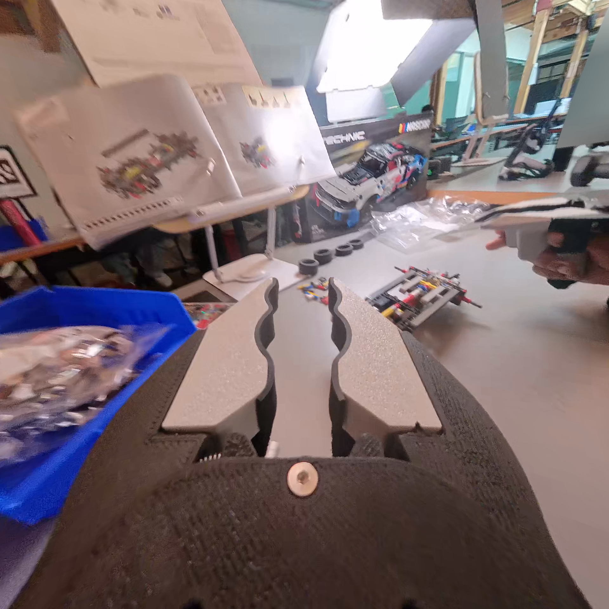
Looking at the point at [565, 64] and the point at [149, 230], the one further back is the point at [565, 64].
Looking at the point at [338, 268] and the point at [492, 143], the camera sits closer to the point at [338, 268].
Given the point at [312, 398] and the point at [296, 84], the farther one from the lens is the point at [296, 84].
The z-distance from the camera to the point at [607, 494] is eighteen centimetres.
